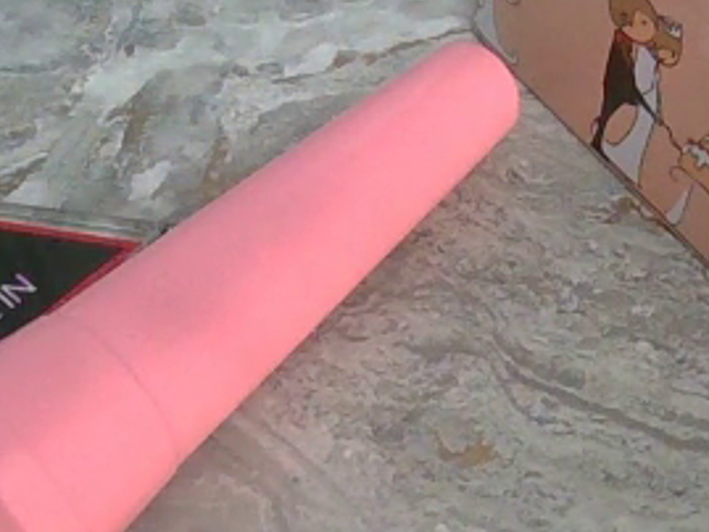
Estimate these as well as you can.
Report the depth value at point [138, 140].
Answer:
Its depth is about 21.5 cm.
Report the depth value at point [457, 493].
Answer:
Its depth is about 16.5 cm.
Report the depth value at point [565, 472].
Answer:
Its depth is about 16.8 cm.
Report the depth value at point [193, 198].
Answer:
Its depth is about 20.4 cm.
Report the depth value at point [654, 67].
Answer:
Its depth is about 18.8 cm.
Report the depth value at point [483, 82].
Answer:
Its depth is about 20.0 cm.
